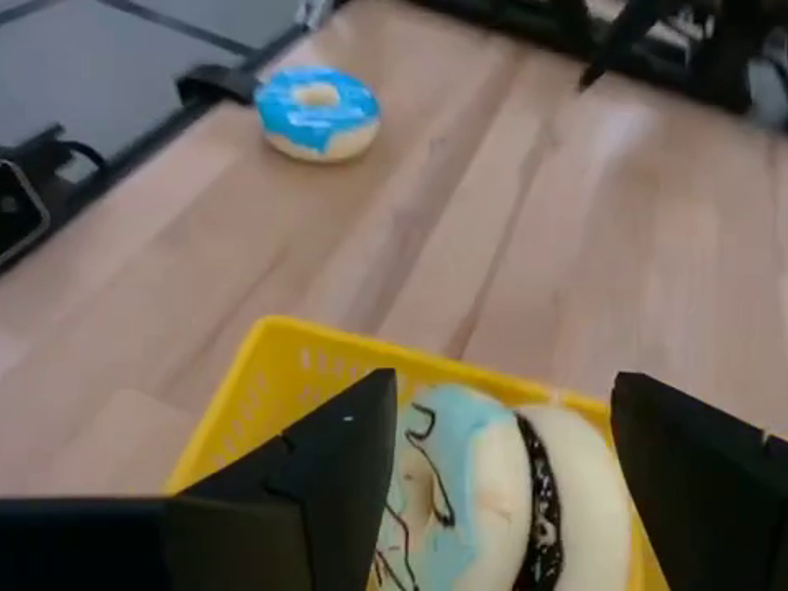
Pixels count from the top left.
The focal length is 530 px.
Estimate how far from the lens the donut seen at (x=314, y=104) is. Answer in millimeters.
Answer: 353
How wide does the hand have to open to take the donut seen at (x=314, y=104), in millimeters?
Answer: 78
